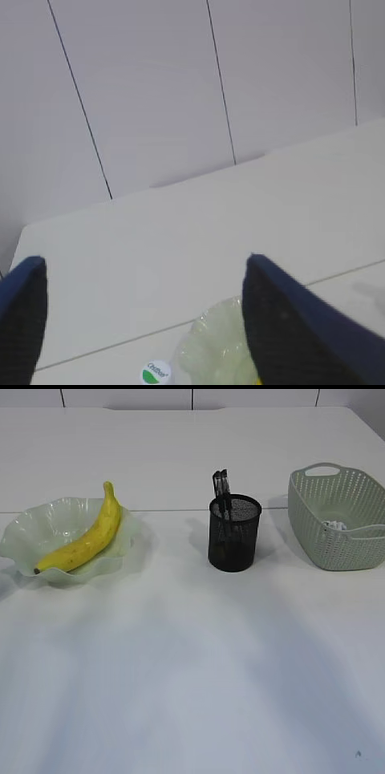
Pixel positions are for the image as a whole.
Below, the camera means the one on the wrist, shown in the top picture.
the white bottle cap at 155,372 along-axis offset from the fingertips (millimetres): 173
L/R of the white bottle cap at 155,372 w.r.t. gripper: right
